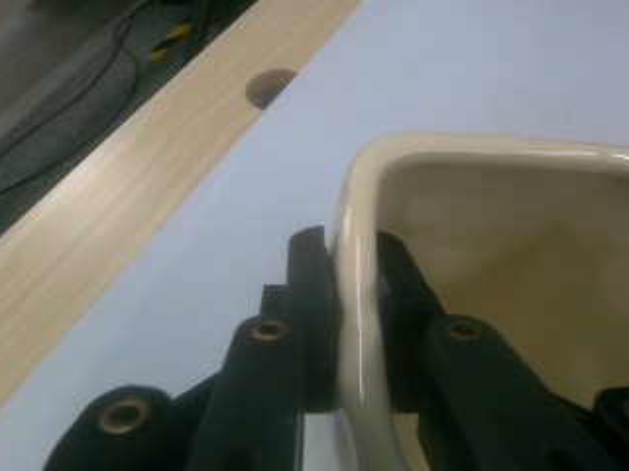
Find out if the wooden strip at 71,226 is farther than 6.6 inches from the camera
Reply YES or NO. YES
What's the distance from my viewpoint to point 154,44 (inches)? Tell me briefly. The camera is 56 inches from point 154,44.
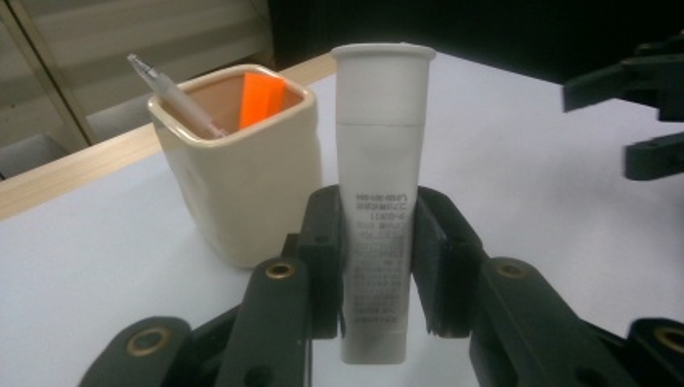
Find out if the white tube at 376,210 is farther than 5 inches from the camera
Reply YES or NO. NO
What's the distance from my viewpoint to point 263,23 (inches)? Tell me briefly. The camera is 68 inches from point 263,23.
